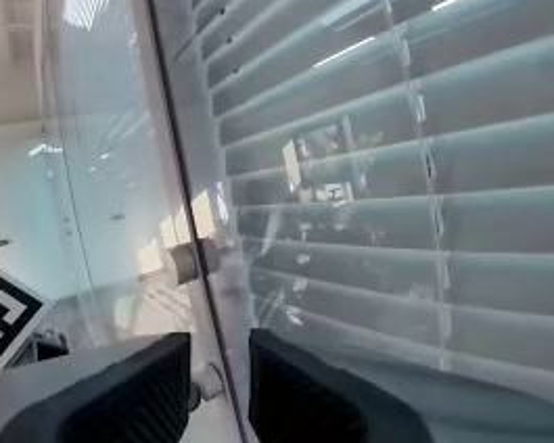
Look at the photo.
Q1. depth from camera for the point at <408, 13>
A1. Maybe 107 millimetres.

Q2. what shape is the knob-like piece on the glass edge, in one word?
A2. round

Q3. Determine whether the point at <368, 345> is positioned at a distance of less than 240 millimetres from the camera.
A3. yes

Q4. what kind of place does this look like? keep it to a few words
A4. indoors, by glass panels

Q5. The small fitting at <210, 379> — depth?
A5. It's 264 millimetres away.

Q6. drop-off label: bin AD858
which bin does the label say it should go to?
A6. it should go to bin AD858.

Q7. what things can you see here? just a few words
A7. blinds, glass panels, round fittings, black-and-white marker, gripper fingers

